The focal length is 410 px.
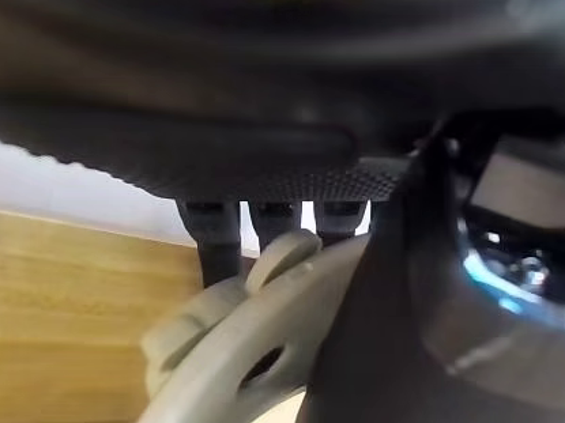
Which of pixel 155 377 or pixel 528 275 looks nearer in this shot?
pixel 528 275

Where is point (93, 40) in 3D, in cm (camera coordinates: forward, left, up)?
(5.0, 2.1, 1.9)

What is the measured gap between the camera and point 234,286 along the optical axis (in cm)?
9.4

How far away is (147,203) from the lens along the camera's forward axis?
0.17 metres

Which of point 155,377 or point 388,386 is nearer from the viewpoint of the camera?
point 388,386

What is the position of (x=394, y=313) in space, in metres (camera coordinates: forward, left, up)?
(0.057, -0.016, -0.015)

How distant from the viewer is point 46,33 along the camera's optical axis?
0.05 m

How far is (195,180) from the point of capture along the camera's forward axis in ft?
0.25

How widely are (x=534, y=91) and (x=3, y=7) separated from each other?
0.06m

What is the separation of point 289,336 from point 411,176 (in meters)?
0.04

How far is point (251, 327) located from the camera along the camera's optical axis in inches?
3.08

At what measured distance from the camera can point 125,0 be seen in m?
0.05

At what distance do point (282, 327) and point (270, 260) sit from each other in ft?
0.05

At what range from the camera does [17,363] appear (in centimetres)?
12.5

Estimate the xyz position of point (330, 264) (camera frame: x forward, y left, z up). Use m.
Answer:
(0.083, -0.010, -0.011)

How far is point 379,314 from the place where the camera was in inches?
2.35

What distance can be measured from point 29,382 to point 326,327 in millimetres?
98

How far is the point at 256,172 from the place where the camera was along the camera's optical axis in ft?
0.23

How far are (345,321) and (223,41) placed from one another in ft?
0.15

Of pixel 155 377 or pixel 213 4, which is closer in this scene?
pixel 213 4

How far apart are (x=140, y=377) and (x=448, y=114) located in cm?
13.1
